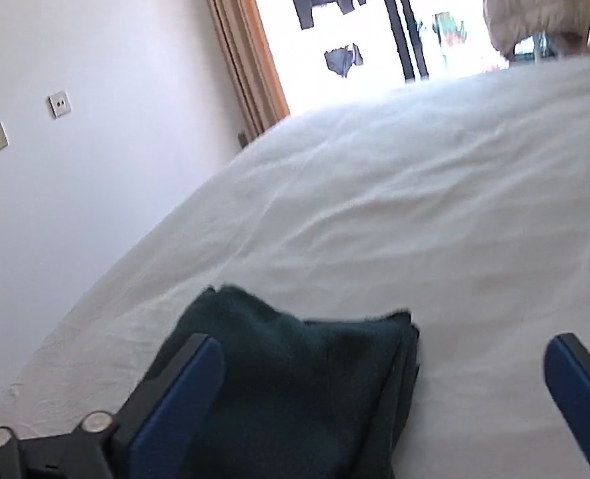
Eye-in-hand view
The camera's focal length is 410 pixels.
> Can you see whether the spot at pixel 403,248 or the spot at pixel 54,216 is farther from the camera? Answer in JSON.
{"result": "spot at pixel 54,216"}
> what's the real distance the spot at pixel 62,107 to the spot at pixel 403,248
In centimeters, please. Answer in JSON.
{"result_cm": 147}
> Can you measure the spot at pixel 92,148 to the spot at pixel 54,216? In centimeters, please. Answer in JSON.
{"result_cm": 34}
> Can you tell me which is farther away, the spot at pixel 478,388 or the spot at pixel 92,148? Answer in JSON.
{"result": "spot at pixel 92,148"}
> Could you check if the spot at pixel 62,107 is closer to the camera than 74 cm? Answer in JSON.
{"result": false}
> is the spot at pixel 391,29 closer than 490 cm to the camera
Answer in JSON.
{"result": true}
